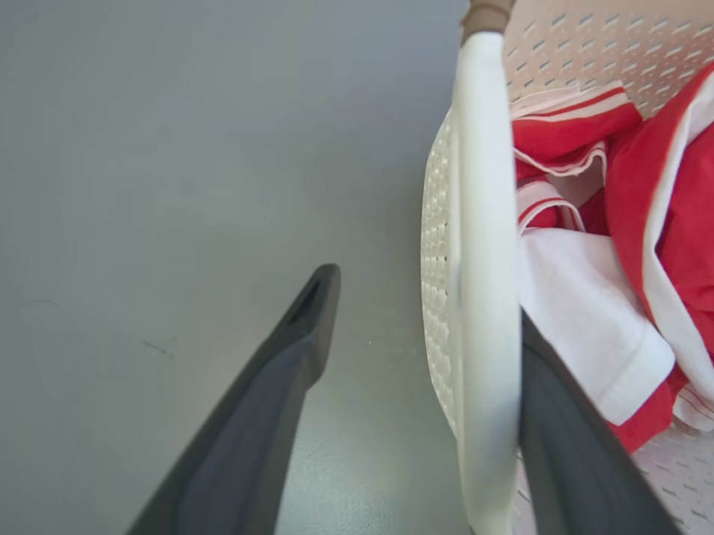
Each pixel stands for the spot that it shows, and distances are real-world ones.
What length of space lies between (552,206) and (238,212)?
18.7 centimetres

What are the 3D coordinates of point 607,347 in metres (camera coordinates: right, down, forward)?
(0.114, 0.037, 0.155)

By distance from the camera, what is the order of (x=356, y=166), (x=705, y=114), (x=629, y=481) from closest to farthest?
(x=629, y=481) → (x=705, y=114) → (x=356, y=166)

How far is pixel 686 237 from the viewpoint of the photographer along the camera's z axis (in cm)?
14.1

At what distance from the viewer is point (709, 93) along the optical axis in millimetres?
128

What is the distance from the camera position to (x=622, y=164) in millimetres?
152

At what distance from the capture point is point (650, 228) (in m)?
0.137

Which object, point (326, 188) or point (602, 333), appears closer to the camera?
point (602, 333)

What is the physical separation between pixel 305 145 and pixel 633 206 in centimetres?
18.7

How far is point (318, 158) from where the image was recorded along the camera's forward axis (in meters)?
0.237

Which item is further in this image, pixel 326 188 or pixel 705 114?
pixel 326 188

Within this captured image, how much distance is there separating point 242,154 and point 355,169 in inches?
2.87

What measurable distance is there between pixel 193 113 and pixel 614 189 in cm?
24.7

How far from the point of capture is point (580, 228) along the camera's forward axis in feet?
0.565

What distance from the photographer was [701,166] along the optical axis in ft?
0.442

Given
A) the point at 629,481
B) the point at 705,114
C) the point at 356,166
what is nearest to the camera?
the point at 629,481

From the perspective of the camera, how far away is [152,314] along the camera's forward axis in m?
0.237

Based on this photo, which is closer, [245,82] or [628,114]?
[628,114]

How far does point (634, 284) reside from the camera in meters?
0.151

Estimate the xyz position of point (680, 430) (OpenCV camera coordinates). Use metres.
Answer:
(0.171, 0.088, 0.173)

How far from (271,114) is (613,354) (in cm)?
23.7

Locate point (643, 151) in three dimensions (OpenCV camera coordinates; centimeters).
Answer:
(12.3, -5.0, 14.1)
